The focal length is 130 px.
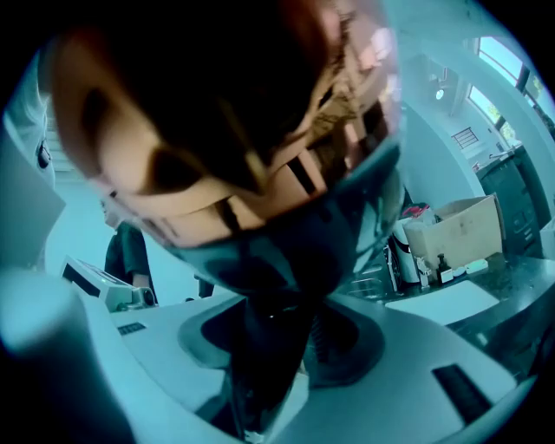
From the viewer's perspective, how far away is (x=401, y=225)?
1134 mm

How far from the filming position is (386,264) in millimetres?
775
